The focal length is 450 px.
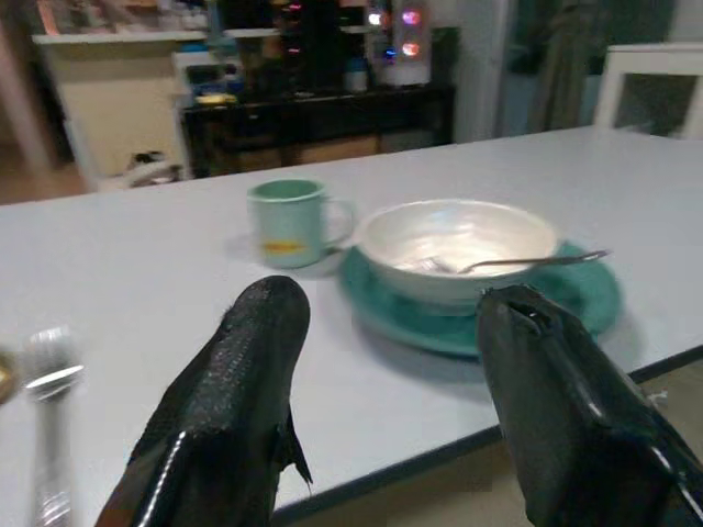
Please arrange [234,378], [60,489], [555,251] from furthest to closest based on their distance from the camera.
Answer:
1. [555,251]
2. [60,489]
3. [234,378]

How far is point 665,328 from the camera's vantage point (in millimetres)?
350

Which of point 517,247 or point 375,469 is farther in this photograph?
point 517,247

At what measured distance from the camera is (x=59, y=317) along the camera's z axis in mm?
390

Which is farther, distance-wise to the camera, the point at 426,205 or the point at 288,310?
the point at 426,205

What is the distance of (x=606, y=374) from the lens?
6.5 centimetres

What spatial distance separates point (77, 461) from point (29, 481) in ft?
0.074

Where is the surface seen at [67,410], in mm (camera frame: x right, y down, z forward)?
(-187, 95, 291)

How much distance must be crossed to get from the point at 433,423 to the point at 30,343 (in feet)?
1.043

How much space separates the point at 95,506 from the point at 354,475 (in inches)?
5.26

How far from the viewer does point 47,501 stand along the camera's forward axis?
234 mm

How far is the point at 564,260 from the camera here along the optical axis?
1.049ft

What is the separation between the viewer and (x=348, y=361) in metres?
0.327

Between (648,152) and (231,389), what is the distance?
3.414 feet

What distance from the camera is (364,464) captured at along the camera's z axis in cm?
25.0

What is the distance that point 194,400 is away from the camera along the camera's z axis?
6.0cm

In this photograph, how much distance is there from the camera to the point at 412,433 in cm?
26.8

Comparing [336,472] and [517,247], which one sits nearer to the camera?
[336,472]

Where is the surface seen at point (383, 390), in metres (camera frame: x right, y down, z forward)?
(0.019, 0.085, 0.301)

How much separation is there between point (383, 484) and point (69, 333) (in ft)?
0.934

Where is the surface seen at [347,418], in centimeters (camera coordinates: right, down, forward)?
(-0.5, 9.7, 28.0)

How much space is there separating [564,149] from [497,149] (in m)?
0.132

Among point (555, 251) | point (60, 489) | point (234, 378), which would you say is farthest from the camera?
point (555, 251)
